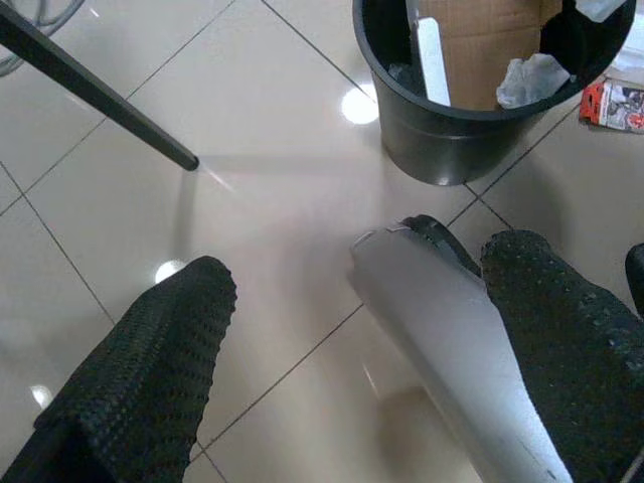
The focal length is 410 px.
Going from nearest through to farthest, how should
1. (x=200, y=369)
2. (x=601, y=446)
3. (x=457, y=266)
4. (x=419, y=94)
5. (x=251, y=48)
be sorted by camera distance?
(x=601, y=446) < (x=200, y=369) < (x=457, y=266) < (x=419, y=94) < (x=251, y=48)

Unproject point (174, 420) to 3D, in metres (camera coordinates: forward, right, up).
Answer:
(0.068, -0.025, -0.029)

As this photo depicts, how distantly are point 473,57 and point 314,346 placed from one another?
1.453ft

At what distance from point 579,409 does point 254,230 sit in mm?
620

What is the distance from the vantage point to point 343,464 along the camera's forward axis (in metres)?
0.59

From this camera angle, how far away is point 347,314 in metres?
0.62

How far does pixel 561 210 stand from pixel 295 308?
419 millimetres

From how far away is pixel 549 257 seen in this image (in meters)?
0.08

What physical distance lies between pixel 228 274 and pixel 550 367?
0.235 feet

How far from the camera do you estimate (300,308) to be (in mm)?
632

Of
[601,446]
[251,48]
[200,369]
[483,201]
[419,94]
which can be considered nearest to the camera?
[601,446]

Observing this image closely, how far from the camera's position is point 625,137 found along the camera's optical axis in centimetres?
59.9

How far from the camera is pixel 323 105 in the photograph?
26.87 inches

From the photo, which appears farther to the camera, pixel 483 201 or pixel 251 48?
pixel 251 48

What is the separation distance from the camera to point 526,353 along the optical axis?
82 mm

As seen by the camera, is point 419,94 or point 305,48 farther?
point 305,48

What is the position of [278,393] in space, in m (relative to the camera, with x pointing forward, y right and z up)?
(0.617, -0.074, -0.226)

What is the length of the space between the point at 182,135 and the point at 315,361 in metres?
0.45

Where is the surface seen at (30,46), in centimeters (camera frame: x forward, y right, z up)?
(36.6, -26.7, 17.7)

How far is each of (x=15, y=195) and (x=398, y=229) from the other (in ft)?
2.54

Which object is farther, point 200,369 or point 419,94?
point 419,94

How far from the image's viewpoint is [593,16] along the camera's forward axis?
36.3 centimetres

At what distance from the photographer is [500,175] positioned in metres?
0.61
